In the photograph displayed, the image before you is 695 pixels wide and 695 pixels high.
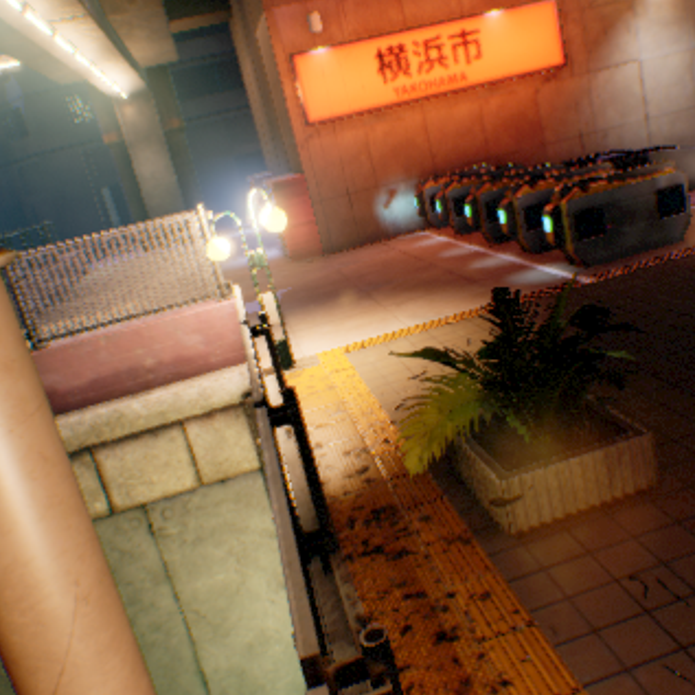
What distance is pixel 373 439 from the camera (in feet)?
20.9

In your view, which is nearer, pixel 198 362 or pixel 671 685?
pixel 671 685

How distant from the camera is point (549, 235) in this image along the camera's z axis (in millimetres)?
10448

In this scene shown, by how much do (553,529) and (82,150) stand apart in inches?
1552

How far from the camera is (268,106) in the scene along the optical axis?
20813 millimetres

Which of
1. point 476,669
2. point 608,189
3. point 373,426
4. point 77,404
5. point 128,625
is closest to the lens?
point 128,625

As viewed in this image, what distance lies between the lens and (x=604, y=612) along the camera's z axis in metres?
3.67

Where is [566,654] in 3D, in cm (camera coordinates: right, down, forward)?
(108, 150, 347)

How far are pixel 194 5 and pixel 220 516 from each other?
19896 millimetres

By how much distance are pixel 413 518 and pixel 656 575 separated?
1660 mm

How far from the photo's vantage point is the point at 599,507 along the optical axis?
4.50 meters

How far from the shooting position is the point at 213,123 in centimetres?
3964

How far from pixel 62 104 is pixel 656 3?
31195mm

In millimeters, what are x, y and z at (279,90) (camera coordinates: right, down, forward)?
(-1651, -6378, 17180)

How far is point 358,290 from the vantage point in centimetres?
1262

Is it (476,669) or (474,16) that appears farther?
(474,16)

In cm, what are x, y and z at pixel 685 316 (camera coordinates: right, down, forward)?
(365, -34, 743)

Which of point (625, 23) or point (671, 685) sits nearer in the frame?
point (671, 685)

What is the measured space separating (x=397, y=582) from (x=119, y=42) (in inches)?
749

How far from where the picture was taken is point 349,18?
16.2 metres

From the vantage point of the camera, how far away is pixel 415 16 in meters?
16.5

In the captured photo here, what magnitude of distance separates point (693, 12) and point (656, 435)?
17.0 meters

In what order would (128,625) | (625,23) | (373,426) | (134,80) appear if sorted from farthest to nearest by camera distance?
1. (134,80)
2. (625,23)
3. (373,426)
4. (128,625)
